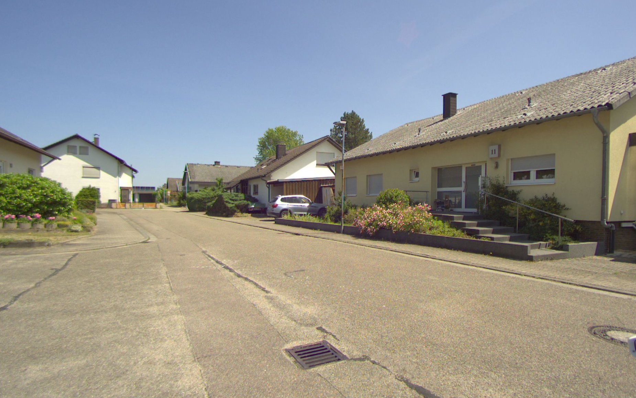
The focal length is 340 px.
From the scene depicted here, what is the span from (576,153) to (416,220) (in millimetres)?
5248

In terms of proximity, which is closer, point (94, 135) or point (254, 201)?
point (254, 201)

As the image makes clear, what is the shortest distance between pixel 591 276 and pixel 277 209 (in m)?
17.8

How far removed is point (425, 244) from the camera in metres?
10.9

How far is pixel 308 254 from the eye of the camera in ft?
28.4

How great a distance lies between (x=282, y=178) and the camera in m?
26.2

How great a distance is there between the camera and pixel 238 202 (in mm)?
27857

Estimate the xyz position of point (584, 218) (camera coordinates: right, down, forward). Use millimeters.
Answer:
(8290, 602, 10601)

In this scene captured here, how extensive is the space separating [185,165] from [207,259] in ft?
171

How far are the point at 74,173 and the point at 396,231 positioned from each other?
4844cm

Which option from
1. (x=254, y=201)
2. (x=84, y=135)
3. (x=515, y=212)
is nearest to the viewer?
(x=515, y=212)

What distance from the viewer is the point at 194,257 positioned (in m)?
8.16

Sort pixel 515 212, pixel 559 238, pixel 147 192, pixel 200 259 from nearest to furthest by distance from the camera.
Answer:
1. pixel 200 259
2. pixel 559 238
3. pixel 515 212
4. pixel 147 192

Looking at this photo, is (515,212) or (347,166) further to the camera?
(347,166)

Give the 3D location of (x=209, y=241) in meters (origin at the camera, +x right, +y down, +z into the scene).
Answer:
(-3.70, 1.37, 11.47)

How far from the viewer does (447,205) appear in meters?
15.7

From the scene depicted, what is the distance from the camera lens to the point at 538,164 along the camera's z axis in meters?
11.9

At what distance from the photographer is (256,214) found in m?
25.9

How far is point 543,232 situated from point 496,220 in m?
1.70

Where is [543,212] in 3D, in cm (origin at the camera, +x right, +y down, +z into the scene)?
(734, 41, 1106)

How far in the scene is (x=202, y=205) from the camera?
37.3 m

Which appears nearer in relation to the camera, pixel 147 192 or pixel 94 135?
pixel 94 135

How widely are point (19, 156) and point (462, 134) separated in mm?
24553
